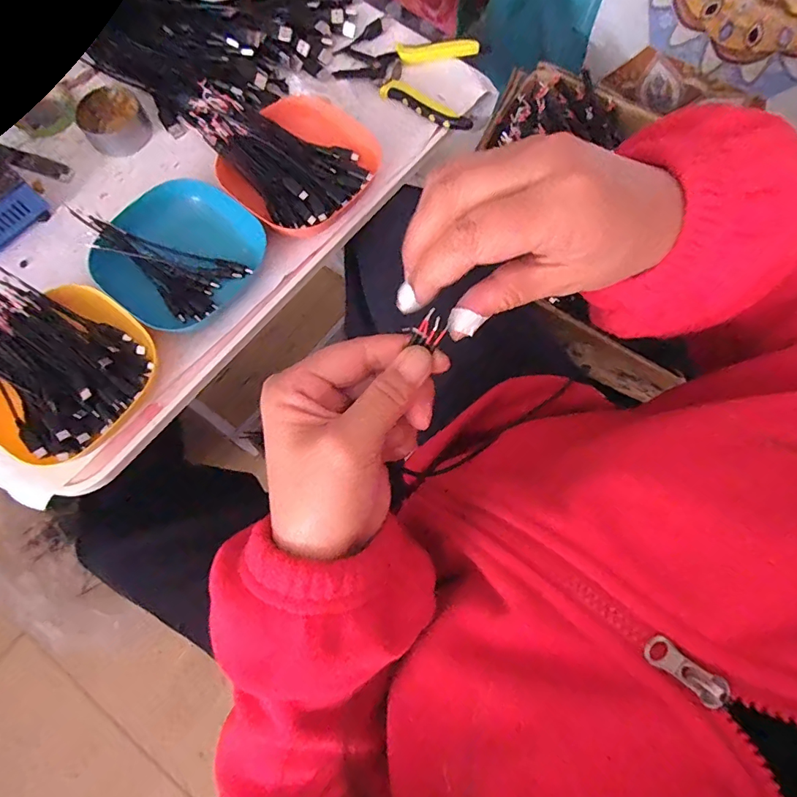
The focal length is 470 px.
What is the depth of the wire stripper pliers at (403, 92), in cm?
50.2
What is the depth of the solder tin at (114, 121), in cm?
48.3
